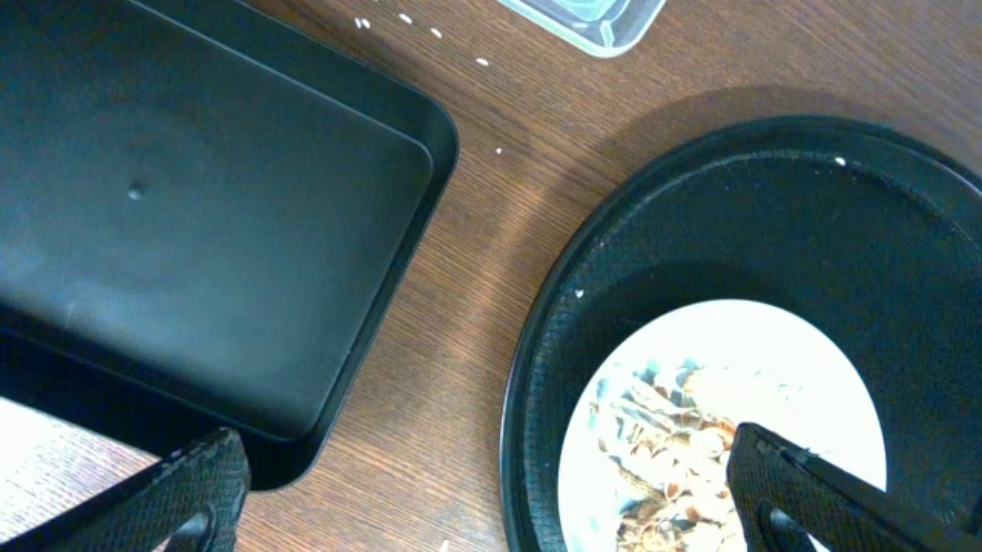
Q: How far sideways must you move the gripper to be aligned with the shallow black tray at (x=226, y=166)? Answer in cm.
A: left 13.2 centimetres
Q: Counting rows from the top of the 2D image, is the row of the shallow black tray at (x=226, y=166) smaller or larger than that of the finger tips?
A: smaller
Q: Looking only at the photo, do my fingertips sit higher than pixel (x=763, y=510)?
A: yes
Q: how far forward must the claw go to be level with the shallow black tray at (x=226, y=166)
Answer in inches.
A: about 6.9 inches
